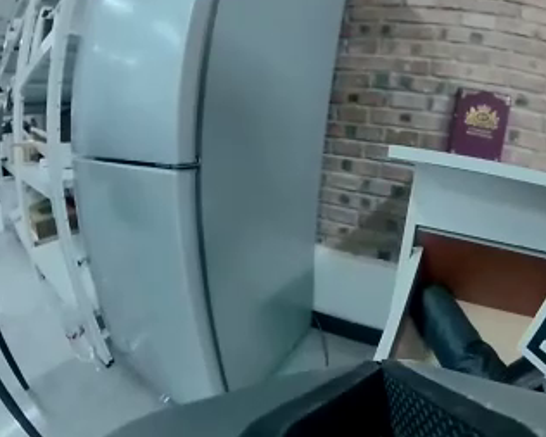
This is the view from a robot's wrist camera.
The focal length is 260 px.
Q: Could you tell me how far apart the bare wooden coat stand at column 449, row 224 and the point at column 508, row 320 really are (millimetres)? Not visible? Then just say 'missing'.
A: missing
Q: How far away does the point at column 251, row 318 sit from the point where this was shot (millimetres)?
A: 694
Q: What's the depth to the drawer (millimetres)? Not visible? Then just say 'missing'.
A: 268
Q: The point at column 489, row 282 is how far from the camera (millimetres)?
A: 270
